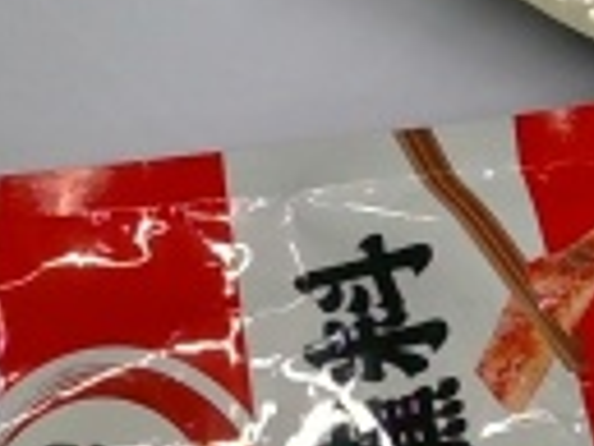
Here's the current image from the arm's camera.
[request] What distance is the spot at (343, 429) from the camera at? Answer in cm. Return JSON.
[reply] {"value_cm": 18.1}
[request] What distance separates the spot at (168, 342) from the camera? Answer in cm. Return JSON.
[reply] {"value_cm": 18.8}
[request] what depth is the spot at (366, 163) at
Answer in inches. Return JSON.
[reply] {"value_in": 7.8}
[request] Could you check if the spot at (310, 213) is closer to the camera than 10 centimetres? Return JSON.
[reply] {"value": false}
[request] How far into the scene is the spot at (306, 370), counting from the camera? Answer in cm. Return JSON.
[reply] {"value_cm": 18.6}
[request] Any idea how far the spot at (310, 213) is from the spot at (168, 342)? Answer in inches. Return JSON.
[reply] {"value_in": 1.5}
